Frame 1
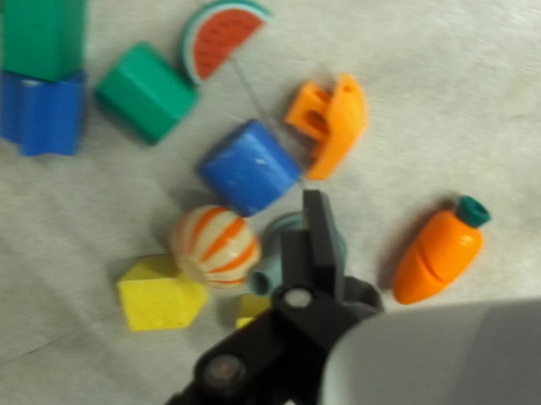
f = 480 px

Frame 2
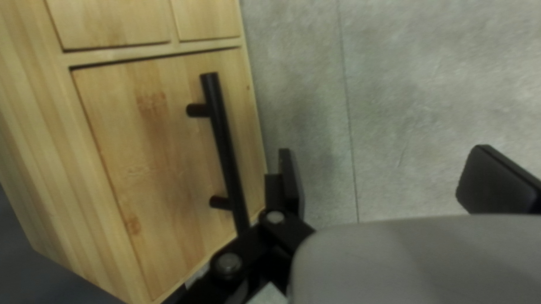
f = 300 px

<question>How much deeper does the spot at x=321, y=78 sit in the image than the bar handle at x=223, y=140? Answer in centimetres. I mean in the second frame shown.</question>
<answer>4.3 cm farther.</answer>
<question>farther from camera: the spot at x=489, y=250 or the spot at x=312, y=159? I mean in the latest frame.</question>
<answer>I'd go with the spot at x=312, y=159.</answer>
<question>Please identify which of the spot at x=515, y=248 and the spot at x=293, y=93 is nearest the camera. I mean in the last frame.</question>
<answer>The spot at x=515, y=248 is nearer.</answer>
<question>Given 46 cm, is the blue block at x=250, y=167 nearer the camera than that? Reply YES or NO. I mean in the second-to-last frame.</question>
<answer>YES</answer>
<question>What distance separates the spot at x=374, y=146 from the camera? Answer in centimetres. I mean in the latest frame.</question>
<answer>Roughly 24.2 cm from the viewpoint.</answer>
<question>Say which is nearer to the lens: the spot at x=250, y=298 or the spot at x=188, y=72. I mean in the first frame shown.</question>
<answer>Looks like the spot at x=188, y=72.</answer>
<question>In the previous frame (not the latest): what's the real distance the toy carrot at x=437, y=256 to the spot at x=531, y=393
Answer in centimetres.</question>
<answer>Close to 22.6 cm.</answer>
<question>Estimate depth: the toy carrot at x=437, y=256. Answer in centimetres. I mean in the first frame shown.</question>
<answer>Somewhere near 28.2 cm.</answer>
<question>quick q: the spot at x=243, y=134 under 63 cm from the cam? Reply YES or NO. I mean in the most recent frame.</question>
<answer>YES</answer>
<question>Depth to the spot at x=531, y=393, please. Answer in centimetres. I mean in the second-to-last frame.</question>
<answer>That's 6.6 cm.</answer>
